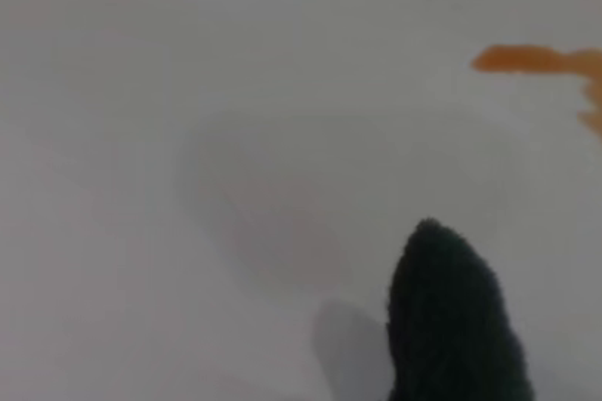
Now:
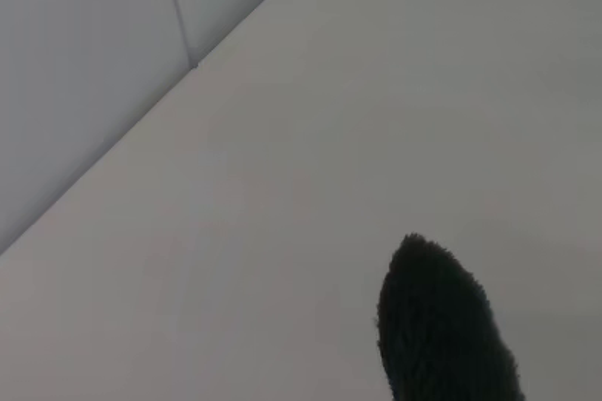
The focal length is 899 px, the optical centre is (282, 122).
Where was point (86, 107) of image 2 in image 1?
out of view
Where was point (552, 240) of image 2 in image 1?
out of view
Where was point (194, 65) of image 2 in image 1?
out of view
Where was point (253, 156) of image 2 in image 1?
out of view
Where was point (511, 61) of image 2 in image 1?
out of view
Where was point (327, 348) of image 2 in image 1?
out of view
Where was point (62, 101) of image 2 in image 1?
out of view
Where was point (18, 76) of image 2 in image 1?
out of view
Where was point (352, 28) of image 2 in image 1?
out of view
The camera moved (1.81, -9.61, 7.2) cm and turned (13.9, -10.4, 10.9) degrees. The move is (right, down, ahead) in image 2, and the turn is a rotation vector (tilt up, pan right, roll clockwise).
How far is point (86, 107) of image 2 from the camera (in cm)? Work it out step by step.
Match in image 1: out of view, so can't triangulate
Depth: about 41.7 cm
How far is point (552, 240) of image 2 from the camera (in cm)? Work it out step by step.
Match in image 1: out of view, so can't triangulate
Depth: about 34.0 cm
